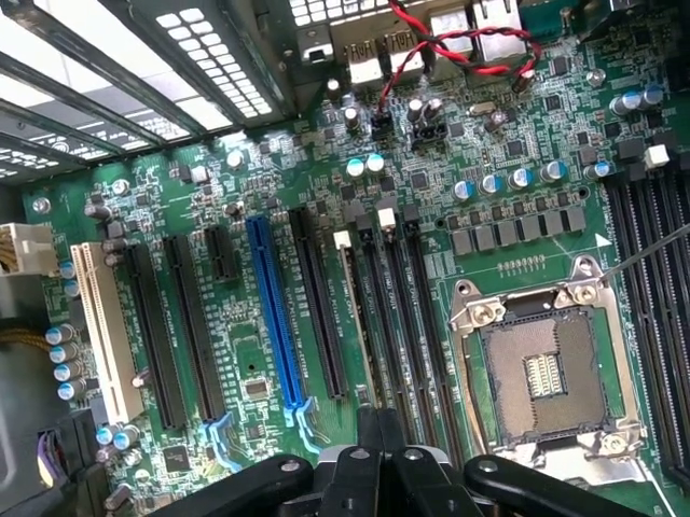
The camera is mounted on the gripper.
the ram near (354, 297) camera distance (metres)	0.176
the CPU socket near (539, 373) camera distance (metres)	0.195
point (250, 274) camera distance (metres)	0.203
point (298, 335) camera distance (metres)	0.201
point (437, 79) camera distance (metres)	0.191
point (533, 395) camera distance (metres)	0.195
